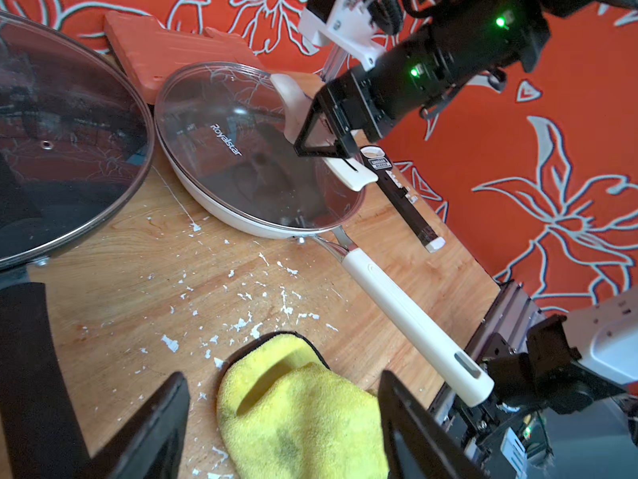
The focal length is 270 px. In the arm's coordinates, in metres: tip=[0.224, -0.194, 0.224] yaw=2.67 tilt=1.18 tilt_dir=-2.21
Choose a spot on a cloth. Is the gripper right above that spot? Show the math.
Cloth: at (299, 421)
Going straight down, the gripper lands at: (192, 431)
Offset right in the picture ≈ 0.095 m
Offset up in the picture ≈ 0.008 m
Picture right, in the arm's axes = (cos(yaw), sin(yaw)) = (cos(2.67), sin(2.67)) = (-0.891, 0.454)
Picture up, in the arm's axes = (-sin(yaw), cos(yaw)) = (-0.454, -0.891)
Move = offset right × picture right + offset up × picture up = 0.095 × (-0.891, 0.454) + 0.008 × (-0.454, -0.891) = (-0.088, 0.036) m
New position = tip + move = (0.224, -0.194) + (-0.088, 0.036) = (0.136, -0.158) m
Length of the move = √((-0.088)² + 0.036²) = 0.095 m
Lined up (within 0.02 m)? 0.095 ≥ 0.02, so no
